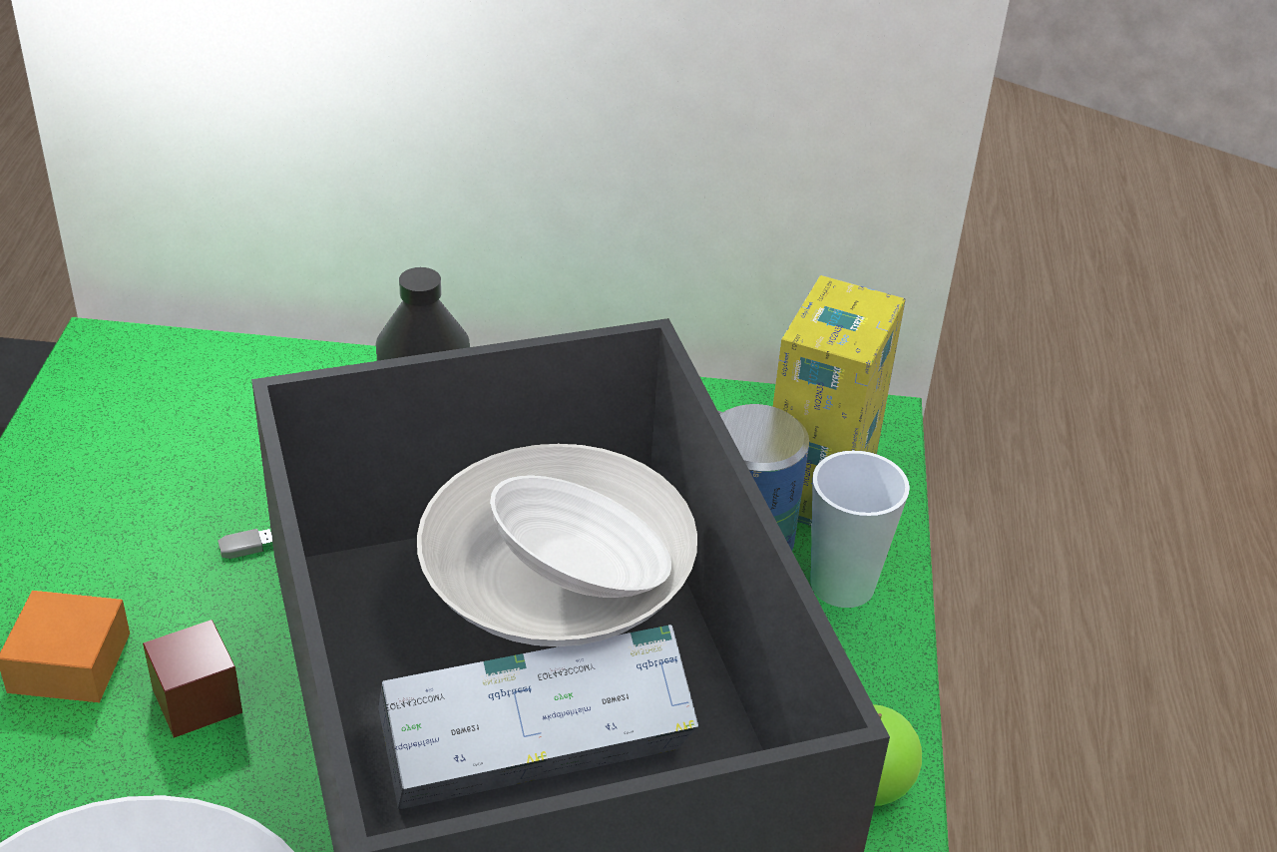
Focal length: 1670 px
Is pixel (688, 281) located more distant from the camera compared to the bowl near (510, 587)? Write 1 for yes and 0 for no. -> 1
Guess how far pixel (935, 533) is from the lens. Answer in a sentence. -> It's roughly 264.5 cm from the lens.
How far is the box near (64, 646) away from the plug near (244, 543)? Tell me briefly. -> approx 16.5 cm
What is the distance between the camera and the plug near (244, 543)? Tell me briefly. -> Maybe 124.9 cm.
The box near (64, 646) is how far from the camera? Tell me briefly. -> About 112.8 cm from the camera.
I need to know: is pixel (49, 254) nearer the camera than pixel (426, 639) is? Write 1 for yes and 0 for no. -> 0
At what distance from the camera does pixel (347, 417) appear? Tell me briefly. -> Estimated at 117.7 cm.
